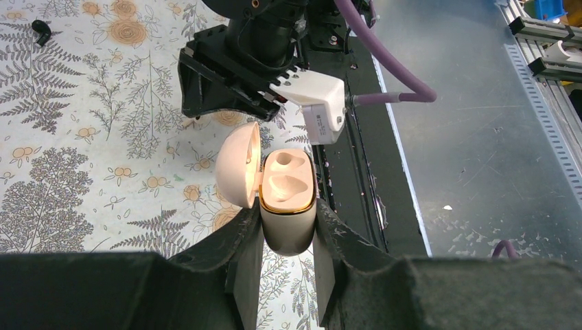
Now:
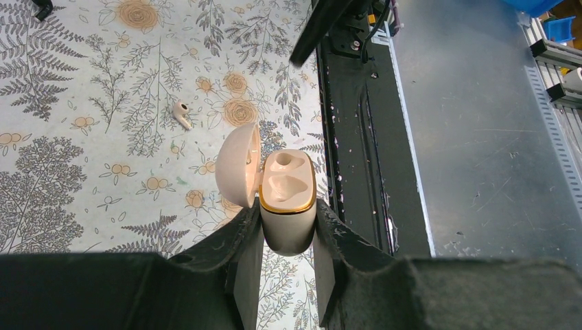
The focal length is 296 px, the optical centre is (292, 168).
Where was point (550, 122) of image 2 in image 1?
[534, 96]
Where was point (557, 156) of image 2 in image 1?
[543, 128]
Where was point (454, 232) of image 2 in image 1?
[441, 206]
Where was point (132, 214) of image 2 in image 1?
[135, 210]
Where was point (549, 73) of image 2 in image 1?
[530, 49]
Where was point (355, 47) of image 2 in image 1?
[333, 42]
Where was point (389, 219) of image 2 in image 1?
[377, 199]
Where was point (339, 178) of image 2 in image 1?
[326, 164]
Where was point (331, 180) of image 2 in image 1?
[319, 167]
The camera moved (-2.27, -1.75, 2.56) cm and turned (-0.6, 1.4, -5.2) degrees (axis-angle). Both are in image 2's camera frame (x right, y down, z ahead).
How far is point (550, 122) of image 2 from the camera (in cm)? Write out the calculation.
Match in image 1: (534, 96)
Lens distortion: small
Corrected for the turn = (534, 96) rotated by (0.6, -1.4, 5.2) degrees = (528, 116)
Disparity in x = 528 - 550 = -22 px
Pixels from centre = 528 - 292 = 236 px
Depth = (focal length * move right - pixels from centre * move ahead) / disparity = (296 * (-2.27) - 236 * 2.56) / (-22) = (-671.92 - 604.16) / (-22) = -1276.08 / (-22) = 58.0 cm
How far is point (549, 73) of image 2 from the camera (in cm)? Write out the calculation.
Match in image 1: (530, 49)
Lens distortion: small
Corrected for the turn = (530, 49) rotated by (0.6, -1.4, 5.2) degrees = (529, 69)
Disparity in x = 529 - 549 = -20 px
Pixels from centre = 529 - 292 = 237 px
Depth = (focal length * move right - pixels from centre * move ahead) / disparity = (296 * (-2.27) - 237 * 2.56) / (-20) = (-671.92 - 606.72) / (-20) = -1278.64 / (-20) = 63.9 cm
